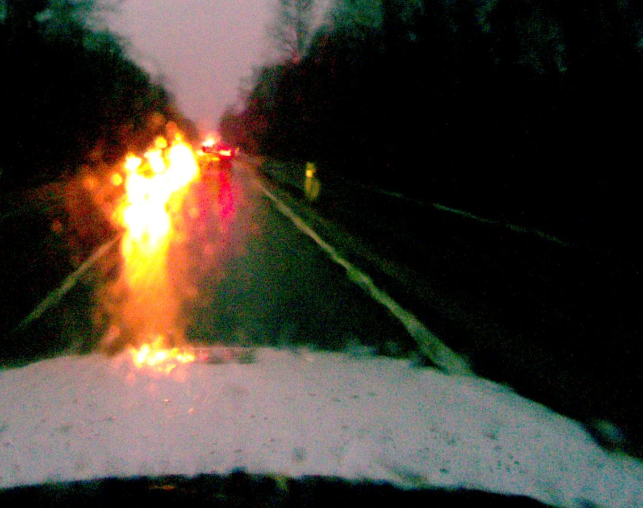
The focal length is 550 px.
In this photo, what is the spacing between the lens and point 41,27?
28475 millimetres

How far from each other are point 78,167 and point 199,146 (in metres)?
18.9

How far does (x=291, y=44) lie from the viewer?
52.2 meters

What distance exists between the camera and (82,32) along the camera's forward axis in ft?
95.3

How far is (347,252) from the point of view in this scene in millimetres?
7894

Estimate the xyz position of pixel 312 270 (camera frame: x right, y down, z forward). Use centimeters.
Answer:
(-13, 19, 688)

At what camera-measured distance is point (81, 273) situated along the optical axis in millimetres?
6350

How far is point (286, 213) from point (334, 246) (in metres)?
4.32

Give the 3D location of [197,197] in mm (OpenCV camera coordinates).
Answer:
(-5533, -2389, 24562)

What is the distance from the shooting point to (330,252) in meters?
8.27

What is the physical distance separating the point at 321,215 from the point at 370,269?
4925mm

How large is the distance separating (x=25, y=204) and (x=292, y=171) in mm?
7777

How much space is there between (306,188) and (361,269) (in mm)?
8779

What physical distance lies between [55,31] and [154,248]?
27.0 metres

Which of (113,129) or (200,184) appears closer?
(200,184)

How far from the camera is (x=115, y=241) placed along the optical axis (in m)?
8.16

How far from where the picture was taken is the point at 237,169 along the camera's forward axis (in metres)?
24.6

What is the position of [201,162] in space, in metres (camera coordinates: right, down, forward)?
(-5.36, -3.93, 24.34)

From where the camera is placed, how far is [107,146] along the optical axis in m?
57.1
